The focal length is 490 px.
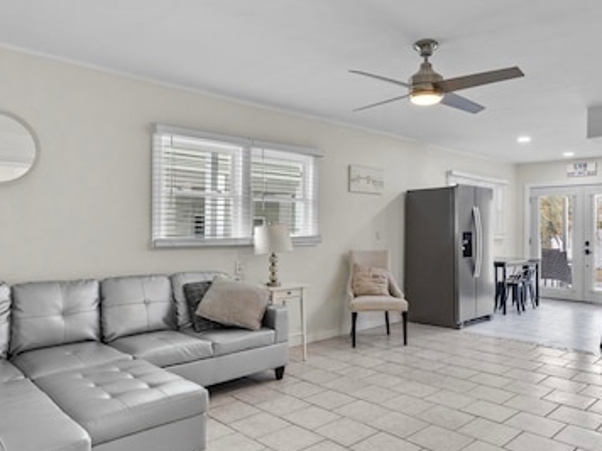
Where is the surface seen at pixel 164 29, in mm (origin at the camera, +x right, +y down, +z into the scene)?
(-850, -1250, 3230)

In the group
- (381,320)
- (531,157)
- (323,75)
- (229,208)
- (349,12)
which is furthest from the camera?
(531,157)

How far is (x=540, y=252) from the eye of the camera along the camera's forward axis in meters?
8.53

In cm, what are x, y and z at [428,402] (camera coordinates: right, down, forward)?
(95, 130, 352)

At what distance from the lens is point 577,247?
800 cm

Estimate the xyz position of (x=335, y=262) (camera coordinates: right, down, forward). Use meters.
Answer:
(0.42, 0.43, 5.69)

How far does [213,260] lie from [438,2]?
2990mm

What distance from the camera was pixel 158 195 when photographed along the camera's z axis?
4317 mm

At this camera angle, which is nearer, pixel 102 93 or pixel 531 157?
pixel 102 93

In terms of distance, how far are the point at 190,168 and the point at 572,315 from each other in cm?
575

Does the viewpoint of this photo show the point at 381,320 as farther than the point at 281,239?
Yes

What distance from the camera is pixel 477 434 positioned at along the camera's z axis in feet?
9.71

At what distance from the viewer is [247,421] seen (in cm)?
330

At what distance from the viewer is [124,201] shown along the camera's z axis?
164 inches

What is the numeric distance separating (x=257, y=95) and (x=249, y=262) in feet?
5.27

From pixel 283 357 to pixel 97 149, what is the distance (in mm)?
2218

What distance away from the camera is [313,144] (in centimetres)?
545

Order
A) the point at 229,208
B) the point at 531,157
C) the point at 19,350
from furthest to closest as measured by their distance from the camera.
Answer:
the point at 531,157 → the point at 229,208 → the point at 19,350

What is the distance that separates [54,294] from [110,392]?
50.6 inches

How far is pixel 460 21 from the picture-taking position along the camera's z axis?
9.36 feet

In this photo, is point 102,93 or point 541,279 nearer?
point 102,93

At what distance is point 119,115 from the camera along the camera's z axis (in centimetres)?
412

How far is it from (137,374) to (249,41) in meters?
2.20
